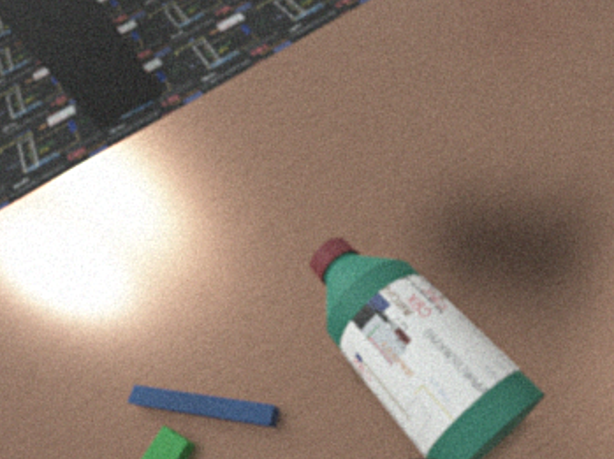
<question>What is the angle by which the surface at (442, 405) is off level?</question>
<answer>Around 24 degrees.</answer>
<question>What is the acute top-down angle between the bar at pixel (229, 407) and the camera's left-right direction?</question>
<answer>Around 13 degrees.</answer>
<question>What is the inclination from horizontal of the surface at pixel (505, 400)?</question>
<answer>Around 18 degrees.</answer>
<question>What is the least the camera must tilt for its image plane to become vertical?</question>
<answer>Around 51 degrees.</answer>
